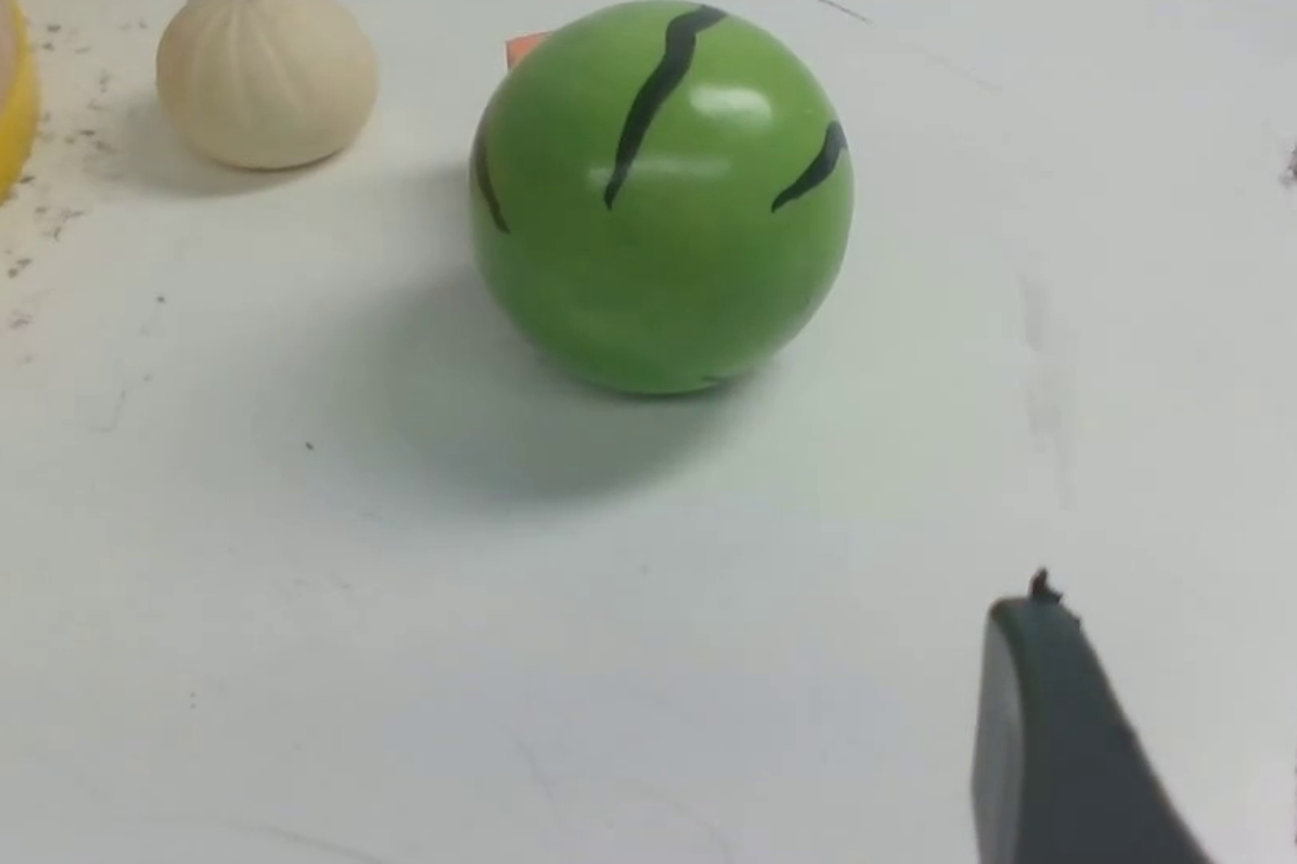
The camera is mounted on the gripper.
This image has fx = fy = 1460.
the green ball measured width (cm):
7.3
